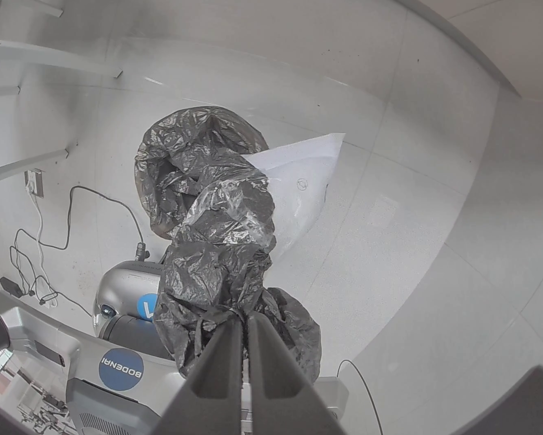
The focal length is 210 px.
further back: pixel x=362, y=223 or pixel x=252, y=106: Pixel x=362, y=223
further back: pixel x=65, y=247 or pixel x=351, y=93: Pixel x=65, y=247
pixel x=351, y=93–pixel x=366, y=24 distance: 203 mm
